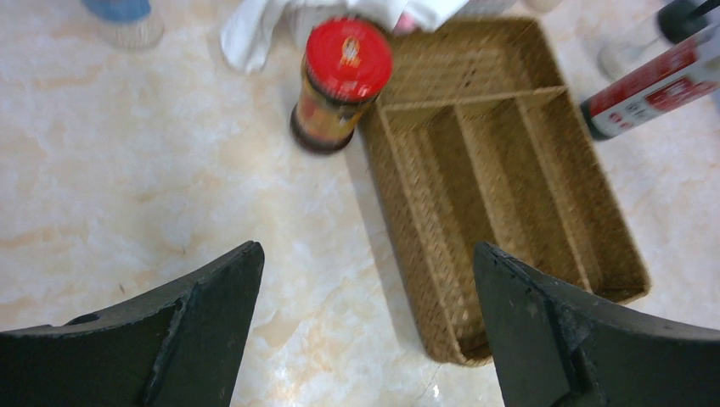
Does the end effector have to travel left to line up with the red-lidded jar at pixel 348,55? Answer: Yes.
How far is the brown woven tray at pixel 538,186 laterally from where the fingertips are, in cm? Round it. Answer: Best guess: 19 cm to the right.
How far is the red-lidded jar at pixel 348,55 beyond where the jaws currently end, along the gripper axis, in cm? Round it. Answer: 18 cm ahead.
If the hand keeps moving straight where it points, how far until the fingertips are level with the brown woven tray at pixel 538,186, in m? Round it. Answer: Something like 0.20 m.
